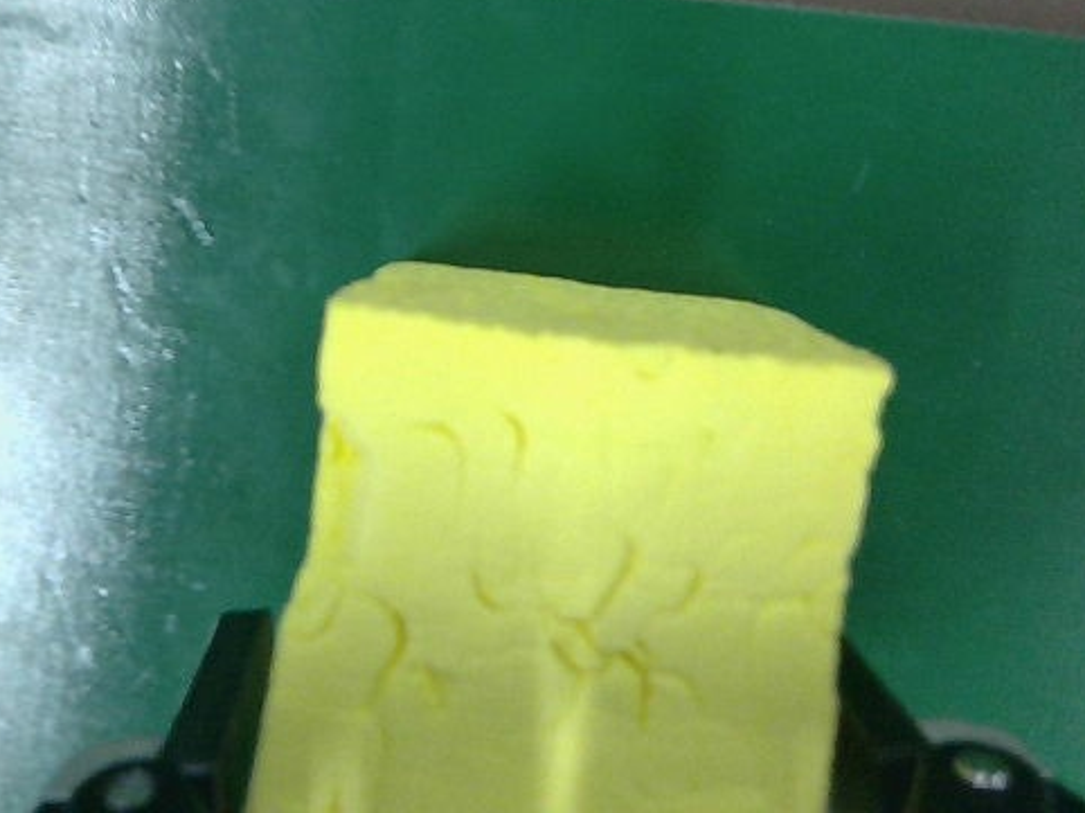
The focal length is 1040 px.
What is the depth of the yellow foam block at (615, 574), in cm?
12.1
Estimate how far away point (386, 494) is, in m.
0.123
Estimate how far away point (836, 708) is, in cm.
12.0
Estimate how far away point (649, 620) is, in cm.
12.0
